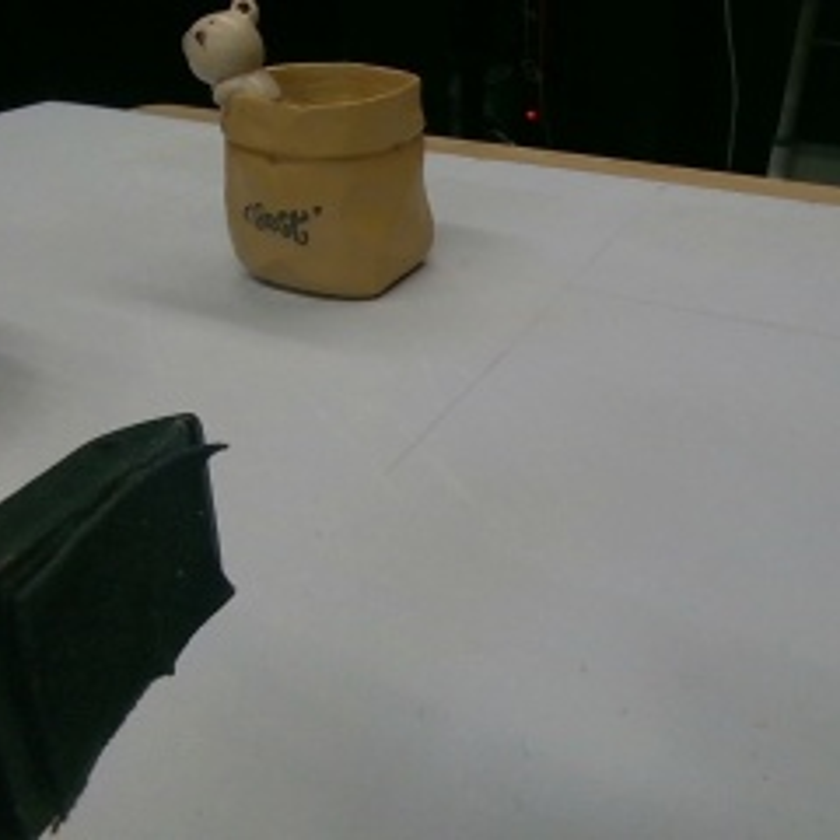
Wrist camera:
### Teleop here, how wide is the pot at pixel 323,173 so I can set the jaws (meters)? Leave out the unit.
0.078

